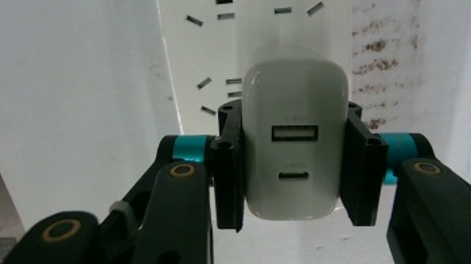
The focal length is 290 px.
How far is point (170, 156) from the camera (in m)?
0.089
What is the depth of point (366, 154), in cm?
8.3
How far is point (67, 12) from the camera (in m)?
0.156
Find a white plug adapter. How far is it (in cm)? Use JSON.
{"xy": [295, 86], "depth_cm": 9.0}
